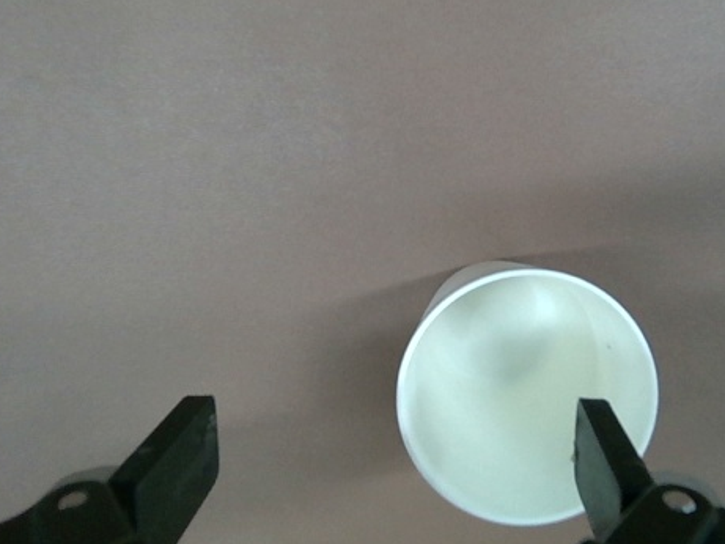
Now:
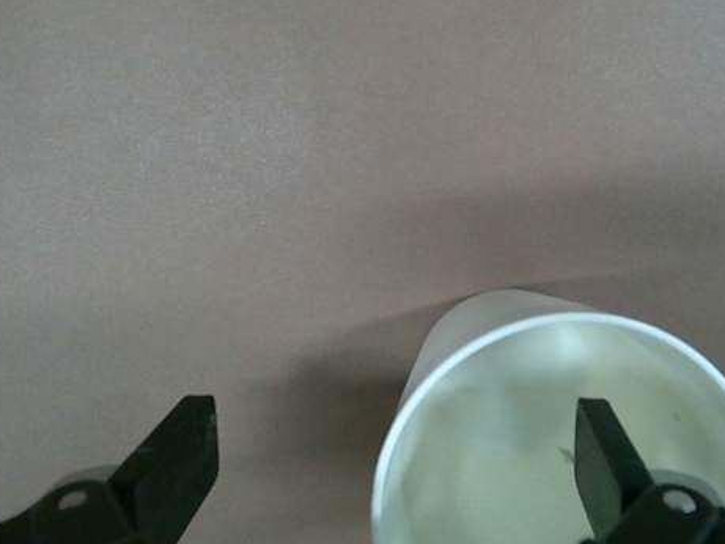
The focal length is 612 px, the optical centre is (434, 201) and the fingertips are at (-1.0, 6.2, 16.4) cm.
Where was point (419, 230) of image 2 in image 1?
[427, 216]
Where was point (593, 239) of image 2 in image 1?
[562, 222]
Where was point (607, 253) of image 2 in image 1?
[573, 233]
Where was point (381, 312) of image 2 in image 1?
[397, 280]
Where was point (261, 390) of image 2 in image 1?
[296, 352]
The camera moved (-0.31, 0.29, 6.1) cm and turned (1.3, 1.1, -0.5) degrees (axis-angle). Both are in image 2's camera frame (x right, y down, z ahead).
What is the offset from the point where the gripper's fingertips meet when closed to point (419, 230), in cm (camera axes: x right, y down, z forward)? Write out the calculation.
In image 1: (427, 216)
Lens distortion: small
Without the rotation = (427, 216) rotated by (-1.3, -1.1, 0.5) degrees = (415, 230)
Shift in x = 415 − 419 = -4 px, too small to triangulate
Estimated depth ≈ 19.6 cm
Right of the camera = (x − centre x) × depth / focal length = (419 − 434) × 19.6 / 612 = -0.5 cm
Down from the camera = (y − centre y) × depth / focal length = (230 − 201) × 19.6 / 612 = 0.9 cm
Offset = (right, down, depth) − fingertips = (-0.5, 0.9, 19.6) − (-1.0, 6.2, 16.4) = (0.5, -5.3, 3.2) cm
Would closing now pinch that exact spot? no
